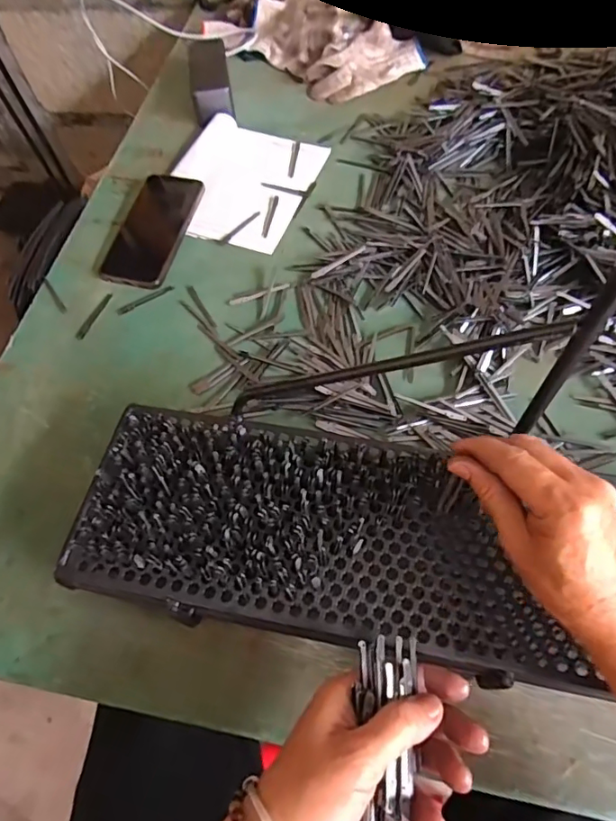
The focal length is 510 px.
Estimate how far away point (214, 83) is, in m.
0.685
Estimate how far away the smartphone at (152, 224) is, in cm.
60.2
